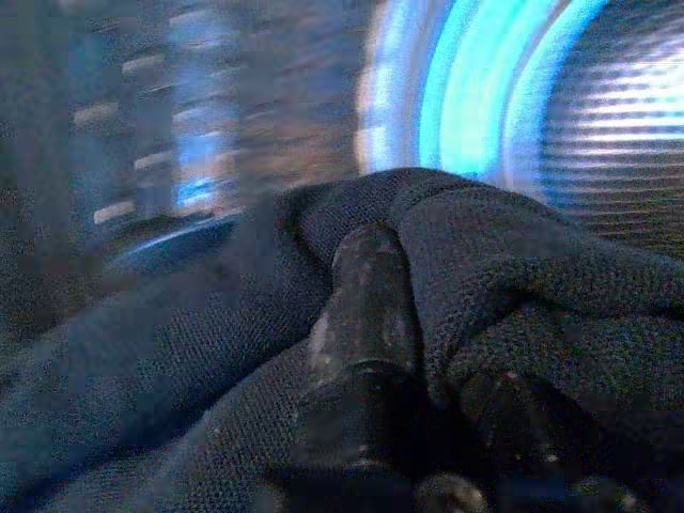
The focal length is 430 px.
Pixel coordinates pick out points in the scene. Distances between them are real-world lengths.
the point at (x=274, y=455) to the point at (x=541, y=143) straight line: 41.6 cm.
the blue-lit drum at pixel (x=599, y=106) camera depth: 37.7 cm.
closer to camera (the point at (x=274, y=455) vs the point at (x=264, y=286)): The point at (x=274, y=455).
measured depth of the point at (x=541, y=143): 40.3 cm.
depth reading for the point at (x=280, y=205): 10.3 cm.
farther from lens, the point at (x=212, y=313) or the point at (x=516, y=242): The point at (x=212, y=313).
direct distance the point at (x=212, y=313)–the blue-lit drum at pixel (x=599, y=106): 41.1 cm.
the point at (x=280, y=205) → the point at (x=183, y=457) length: 5.7 cm.
